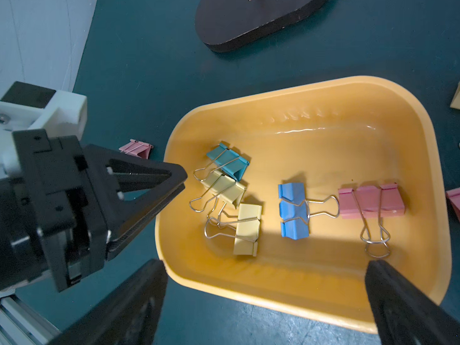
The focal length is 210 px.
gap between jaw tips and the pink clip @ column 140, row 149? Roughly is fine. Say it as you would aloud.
Thirty-three centimetres
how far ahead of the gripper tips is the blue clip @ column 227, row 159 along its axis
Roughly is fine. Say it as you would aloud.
Seventeen centimetres
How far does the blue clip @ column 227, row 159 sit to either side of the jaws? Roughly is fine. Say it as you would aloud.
Four centimetres left
